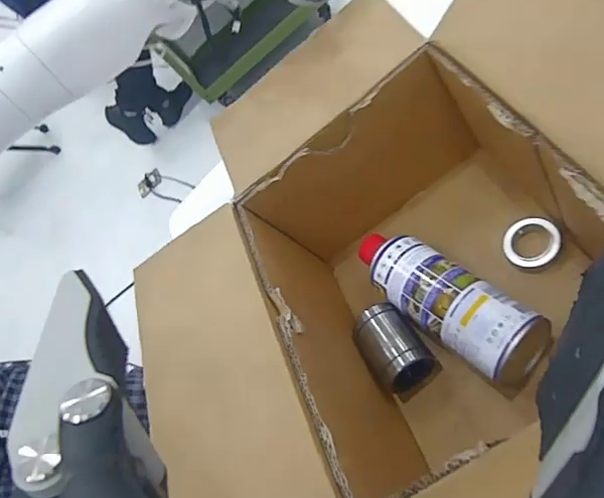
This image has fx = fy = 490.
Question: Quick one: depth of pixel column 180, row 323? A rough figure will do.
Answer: 17 inches.

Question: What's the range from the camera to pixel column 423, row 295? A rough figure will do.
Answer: 16 inches.

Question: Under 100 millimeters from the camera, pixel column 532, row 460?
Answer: No.

